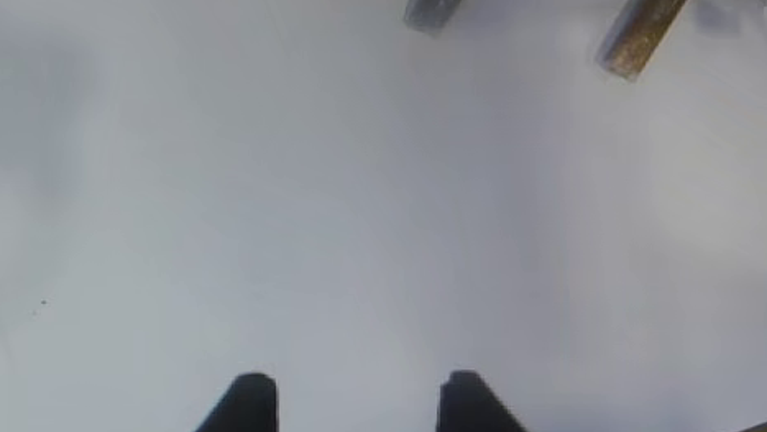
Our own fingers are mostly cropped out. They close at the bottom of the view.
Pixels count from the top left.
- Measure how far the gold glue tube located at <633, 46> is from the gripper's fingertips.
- 26.0 centimetres.
